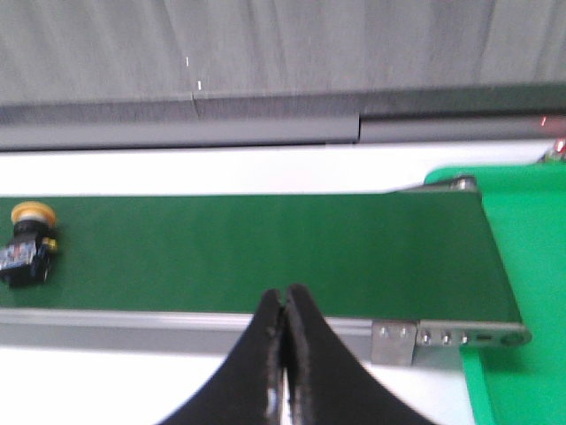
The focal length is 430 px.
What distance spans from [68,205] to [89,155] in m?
0.219

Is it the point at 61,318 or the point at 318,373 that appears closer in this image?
the point at 318,373

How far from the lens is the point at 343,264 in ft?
1.230

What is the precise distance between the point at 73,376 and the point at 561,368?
419 millimetres

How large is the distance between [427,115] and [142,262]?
407mm

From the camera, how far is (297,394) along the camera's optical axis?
0.243 ft

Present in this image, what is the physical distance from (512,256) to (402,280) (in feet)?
0.521

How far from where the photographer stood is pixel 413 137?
604 millimetres

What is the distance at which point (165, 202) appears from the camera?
45.6 centimetres

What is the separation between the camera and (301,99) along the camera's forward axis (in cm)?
55.9

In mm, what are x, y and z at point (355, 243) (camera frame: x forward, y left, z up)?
(391, -67, -37)

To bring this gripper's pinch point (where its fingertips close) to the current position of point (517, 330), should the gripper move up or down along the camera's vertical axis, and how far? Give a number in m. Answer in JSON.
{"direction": "down", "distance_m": 0.061}

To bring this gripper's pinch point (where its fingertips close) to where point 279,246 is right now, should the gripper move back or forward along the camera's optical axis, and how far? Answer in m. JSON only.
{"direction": "forward", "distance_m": 0.281}

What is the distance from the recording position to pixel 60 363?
0.409 meters

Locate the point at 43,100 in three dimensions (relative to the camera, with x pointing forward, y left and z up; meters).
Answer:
(0.608, 0.327, 0.141)

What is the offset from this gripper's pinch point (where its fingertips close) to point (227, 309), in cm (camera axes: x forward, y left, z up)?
(23.7, 4.6, -5.5)

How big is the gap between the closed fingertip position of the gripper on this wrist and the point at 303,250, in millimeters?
275

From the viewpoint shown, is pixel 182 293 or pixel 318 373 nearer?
pixel 318 373

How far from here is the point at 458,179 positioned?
43.8cm

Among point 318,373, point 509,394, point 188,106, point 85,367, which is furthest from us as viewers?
point 188,106

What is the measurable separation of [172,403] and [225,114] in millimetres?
359

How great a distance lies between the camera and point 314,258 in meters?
0.382

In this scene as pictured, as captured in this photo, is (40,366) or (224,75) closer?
(40,366)

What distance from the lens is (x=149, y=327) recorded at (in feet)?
1.225

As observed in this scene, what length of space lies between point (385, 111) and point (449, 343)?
1.047 ft

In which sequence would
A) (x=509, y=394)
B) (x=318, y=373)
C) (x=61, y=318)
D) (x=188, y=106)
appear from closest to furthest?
(x=318, y=373), (x=509, y=394), (x=61, y=318), (x=188, y=106)

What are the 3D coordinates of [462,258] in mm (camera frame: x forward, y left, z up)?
(367, -152, -47)
